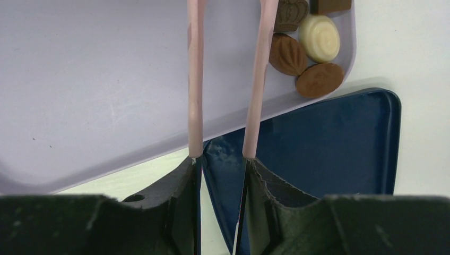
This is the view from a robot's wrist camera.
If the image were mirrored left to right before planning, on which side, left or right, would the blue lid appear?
left
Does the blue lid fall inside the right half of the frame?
yes
